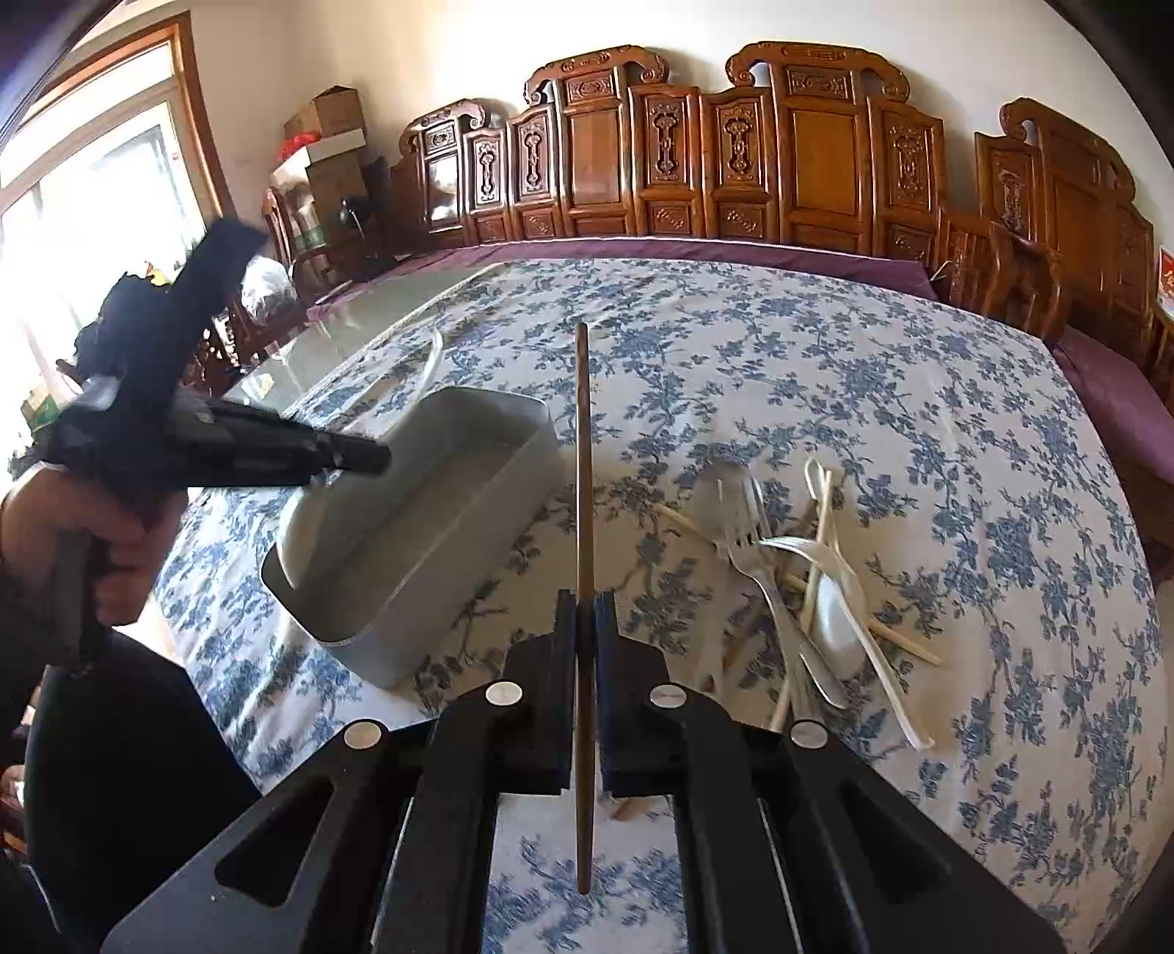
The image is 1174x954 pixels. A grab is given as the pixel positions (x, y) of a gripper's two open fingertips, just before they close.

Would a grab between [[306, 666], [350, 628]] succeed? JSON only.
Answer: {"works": true}

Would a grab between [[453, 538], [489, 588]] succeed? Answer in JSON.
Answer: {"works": true}

